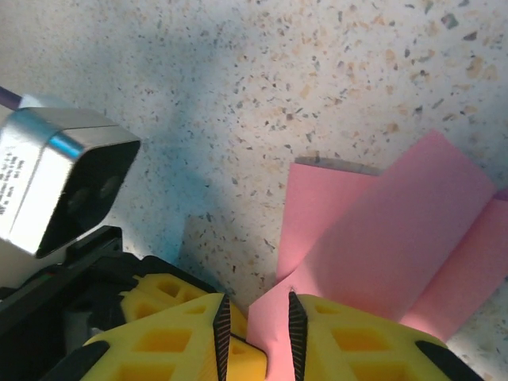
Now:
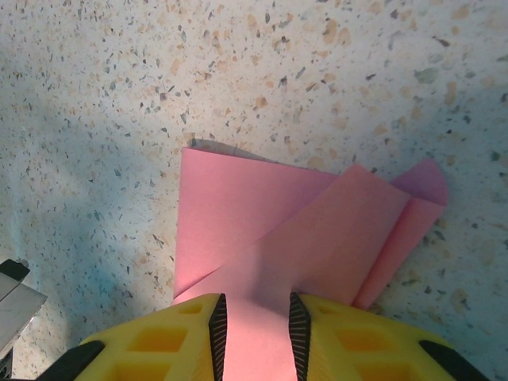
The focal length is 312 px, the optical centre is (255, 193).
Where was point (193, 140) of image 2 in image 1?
[317, 157]
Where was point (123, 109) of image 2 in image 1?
[247, 125]
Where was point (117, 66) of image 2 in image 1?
[246, 88]
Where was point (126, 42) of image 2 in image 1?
[258, 68]
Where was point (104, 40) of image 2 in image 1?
[236, 65]
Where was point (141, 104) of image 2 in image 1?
[266, 122]
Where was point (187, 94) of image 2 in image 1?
[315, 116]
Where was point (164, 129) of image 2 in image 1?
[288, 146]
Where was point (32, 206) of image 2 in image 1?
[146, 204]
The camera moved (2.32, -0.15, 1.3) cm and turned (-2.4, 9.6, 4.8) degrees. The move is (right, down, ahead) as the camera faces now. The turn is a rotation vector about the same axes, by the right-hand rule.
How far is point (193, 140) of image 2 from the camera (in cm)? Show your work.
Same point in image 1: (317, 157)
Lens distortion: small
Corrected for the turn = (317, 157) rotated by (2.4, -9.6, -4.8) degrees = (260, 142)
Disparity in x = 260 - 193 = 67 px
Pixels from centre = 260 - 255 = 5 px
Depth = (focal length * move right - pixels from centre * move ahead) / disparity = (312 * 2.32 - 5 * 1.3) / 67 = (723.84 - 6.5) / 67 = 717.34 / 67 = 10.7 cm
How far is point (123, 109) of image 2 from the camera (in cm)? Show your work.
Same point in image 1: (247, 125)
Lens distortion: small
Corrected for the turn = (247, 125) rotated by (2.4, -9.6, -4.8) degrees = (187, 113)
Disparity in x = 187 - 123 = 64 px
Pixels from centre = 187 - 255 = -68 px
Depth = (focal length * move right - pixels from centre * move ahead) / disparity = (312 * 2.32 - (-68) * 1.3) / 64 = (723.84 - (-88.4)) / 64 = 812.24 / 64 = 12.7 cm
